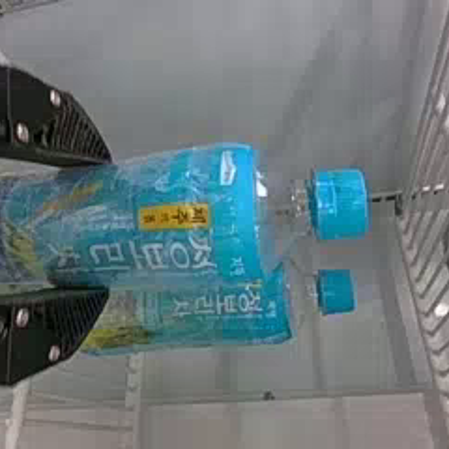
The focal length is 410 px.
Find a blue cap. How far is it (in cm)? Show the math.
Location: (339, 193)
Opposite edges: (336, 171), (341, 239)
Span in the image = √((341 − 336)² + (239 − 171)²) = 68 px
Physical span ≈ 3.0 cm
Depth = focal length × physical span ÷ span in the image = 410 × 3.0 ÷ 68 = 18.1 cm
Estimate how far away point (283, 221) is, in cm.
18.2
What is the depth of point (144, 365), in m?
0.43
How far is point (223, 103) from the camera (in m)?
0.31
